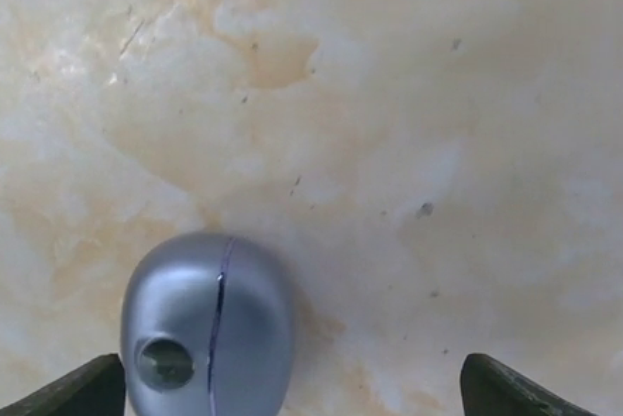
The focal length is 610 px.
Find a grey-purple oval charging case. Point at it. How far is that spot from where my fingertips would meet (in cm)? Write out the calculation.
Where the fingertips would meet: at (292, 372), depth ≈ 14.9 cm
Grey-purple oval charging case: at (206, 303), depth ≈ 15.7 cm
Forward = object depth - fingertip depth = 15.7 - 14.9 = 0.8 cm
Right of the fingertips ≈ -2.2 cm
Down from the fingertips ≈ -1.6 cm
Total distance = √(forward² + right² + down²) = √(0.8² + (-2.2)² + (-1.6)²) = 2.8 cm
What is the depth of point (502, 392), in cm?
12.0
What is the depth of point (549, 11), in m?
0.155
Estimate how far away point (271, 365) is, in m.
0.166
